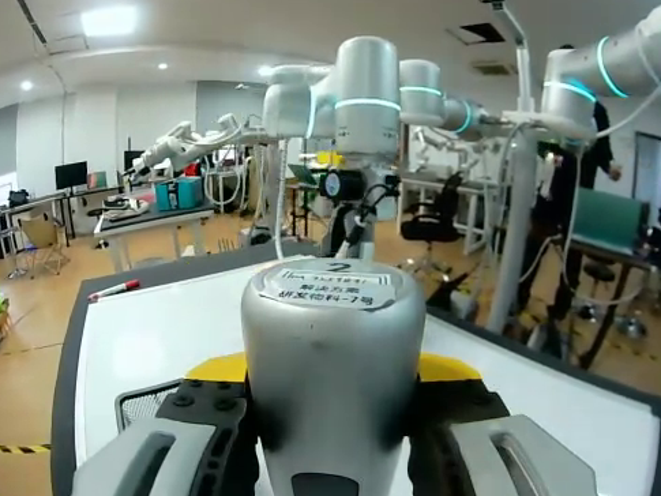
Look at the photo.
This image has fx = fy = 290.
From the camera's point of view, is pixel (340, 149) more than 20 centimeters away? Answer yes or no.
Yes
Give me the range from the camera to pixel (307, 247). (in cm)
87.0 centimeters.
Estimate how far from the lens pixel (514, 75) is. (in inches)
Maybe 132.2 inches.
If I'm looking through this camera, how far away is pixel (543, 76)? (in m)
Around 2.877 meters.
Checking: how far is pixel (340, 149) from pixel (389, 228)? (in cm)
376.7 centimeters
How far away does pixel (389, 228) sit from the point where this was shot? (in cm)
Roughly 407.1 centimeters.
